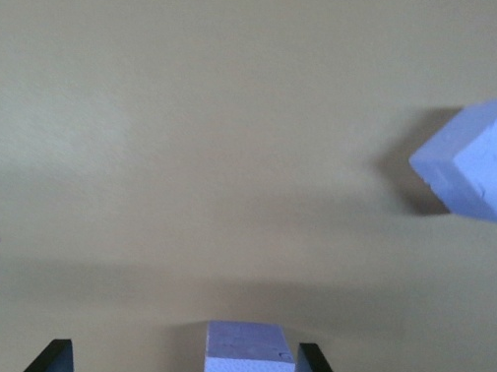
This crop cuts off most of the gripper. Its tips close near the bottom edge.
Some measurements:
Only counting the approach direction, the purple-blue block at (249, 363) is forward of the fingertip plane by 9 centimetres.
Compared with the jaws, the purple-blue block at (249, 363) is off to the right.
